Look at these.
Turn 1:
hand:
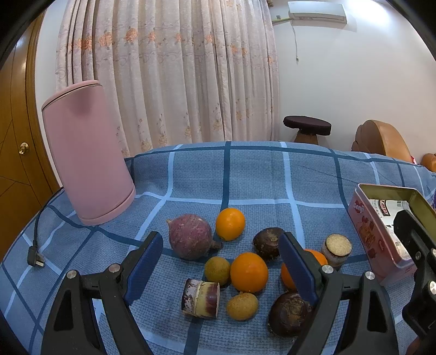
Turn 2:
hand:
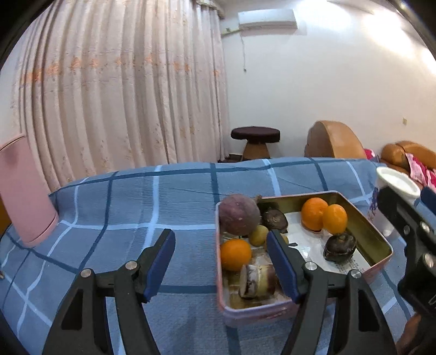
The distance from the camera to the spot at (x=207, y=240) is 22 cm.
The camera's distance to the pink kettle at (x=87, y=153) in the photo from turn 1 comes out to 19 cm.
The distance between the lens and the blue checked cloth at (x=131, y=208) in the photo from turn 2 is 27 cm.
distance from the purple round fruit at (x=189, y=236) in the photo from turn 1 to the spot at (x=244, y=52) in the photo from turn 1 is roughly 184 cm
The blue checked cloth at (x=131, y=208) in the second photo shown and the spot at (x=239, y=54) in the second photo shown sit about 255 cm from each other.
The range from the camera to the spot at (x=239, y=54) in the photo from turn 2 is 183 cm.
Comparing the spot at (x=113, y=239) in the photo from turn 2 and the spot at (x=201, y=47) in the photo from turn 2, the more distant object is the spot at (x=201, y=47) in the photo from turn 2.
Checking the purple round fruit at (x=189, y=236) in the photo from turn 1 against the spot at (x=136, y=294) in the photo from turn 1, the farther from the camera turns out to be the purple round fruit at (x=189, y=236) in the photo from turn 1.
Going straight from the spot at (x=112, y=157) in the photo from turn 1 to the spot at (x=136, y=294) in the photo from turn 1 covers 24 cm.
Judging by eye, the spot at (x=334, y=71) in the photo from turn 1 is 141 cm from the camera.
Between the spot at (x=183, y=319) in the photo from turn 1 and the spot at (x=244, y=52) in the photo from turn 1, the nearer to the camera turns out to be the spot at (x=183, y=319) in the photo from turn 1.
